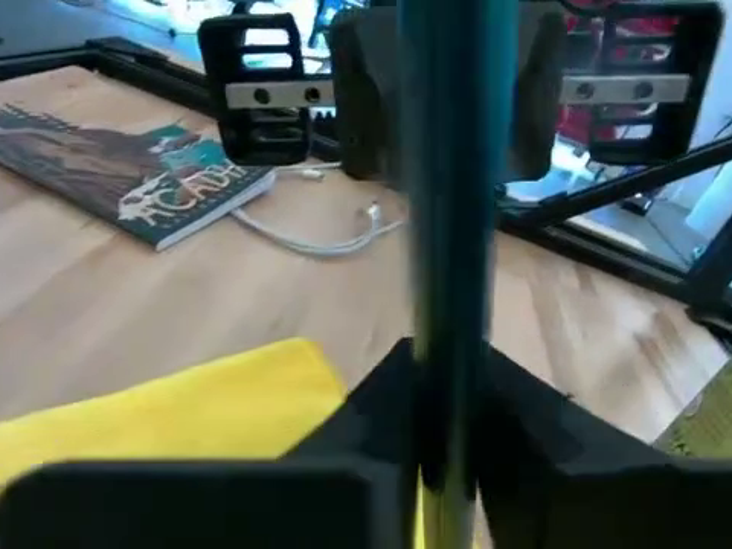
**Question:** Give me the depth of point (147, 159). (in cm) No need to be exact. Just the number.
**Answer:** 40

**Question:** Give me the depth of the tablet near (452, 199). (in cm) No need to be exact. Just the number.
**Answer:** 6

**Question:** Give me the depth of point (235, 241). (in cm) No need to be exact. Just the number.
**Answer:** 36

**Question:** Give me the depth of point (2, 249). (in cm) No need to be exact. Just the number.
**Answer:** 28

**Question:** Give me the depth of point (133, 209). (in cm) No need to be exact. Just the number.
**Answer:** 34

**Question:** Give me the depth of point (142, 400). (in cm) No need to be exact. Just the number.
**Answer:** 22

